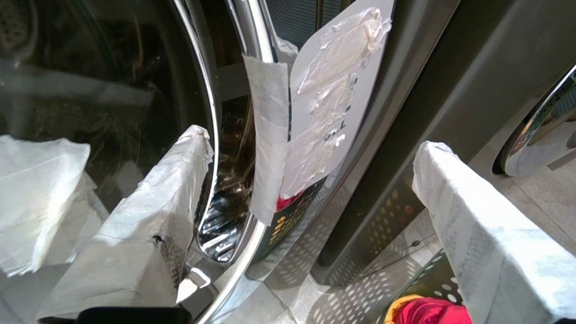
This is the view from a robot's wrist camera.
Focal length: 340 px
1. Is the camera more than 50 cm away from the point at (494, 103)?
No.
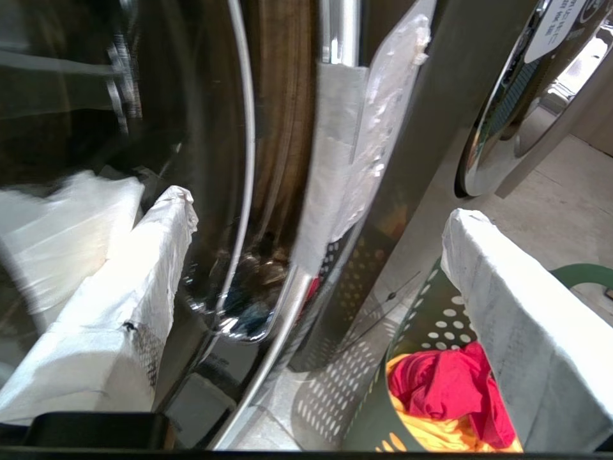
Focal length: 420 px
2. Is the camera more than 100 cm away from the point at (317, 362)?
No.
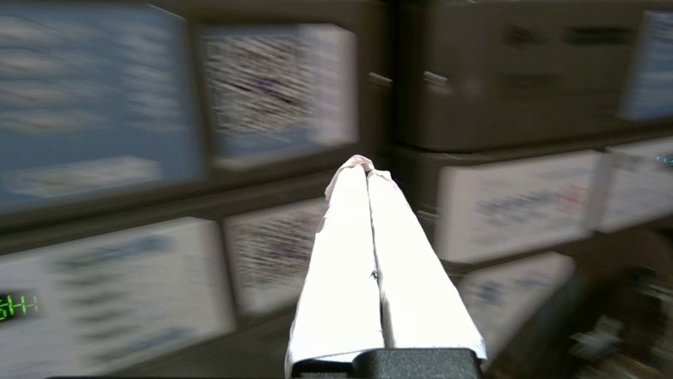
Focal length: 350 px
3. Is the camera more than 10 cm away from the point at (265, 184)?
Yes.
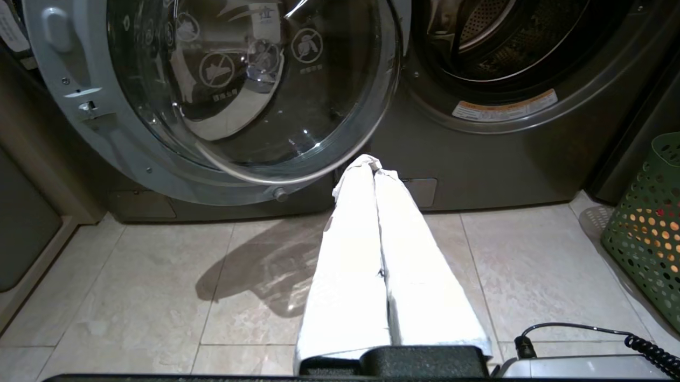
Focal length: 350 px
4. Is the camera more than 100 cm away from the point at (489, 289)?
No.
